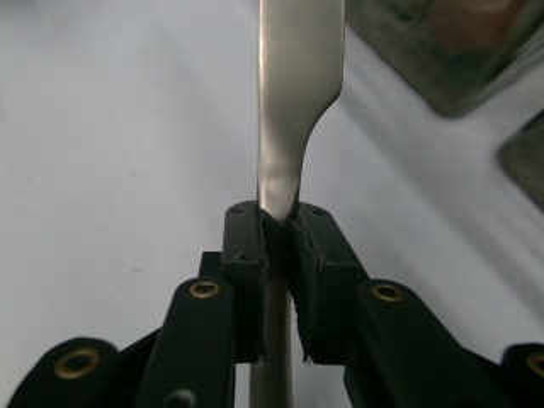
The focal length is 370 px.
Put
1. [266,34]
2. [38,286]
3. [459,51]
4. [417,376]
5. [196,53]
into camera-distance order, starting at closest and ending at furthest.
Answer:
1. [417,376]
2. [266,34]
3. [459,51]
4. [38,286]
5. [196,53]

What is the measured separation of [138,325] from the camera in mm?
155

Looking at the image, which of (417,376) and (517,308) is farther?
(517,308)

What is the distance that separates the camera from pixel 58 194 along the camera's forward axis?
177mm

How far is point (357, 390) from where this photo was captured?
6.7cm

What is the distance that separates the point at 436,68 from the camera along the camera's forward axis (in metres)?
0.16

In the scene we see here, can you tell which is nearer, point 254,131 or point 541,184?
point 541,184

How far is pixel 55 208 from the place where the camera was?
0.17 m

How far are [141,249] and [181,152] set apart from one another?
0.05 metres

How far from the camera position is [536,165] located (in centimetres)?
14.7

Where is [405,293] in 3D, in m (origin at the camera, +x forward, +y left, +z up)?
(0.069, -0.024, -0.016)

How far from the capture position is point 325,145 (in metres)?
0.17

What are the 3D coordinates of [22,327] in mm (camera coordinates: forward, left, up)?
(158, 114, -56)

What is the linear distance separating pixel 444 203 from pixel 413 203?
0.01m

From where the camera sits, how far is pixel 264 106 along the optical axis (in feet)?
0.28

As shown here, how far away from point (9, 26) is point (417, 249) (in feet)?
0.87

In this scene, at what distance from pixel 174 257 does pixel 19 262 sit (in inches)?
3.08
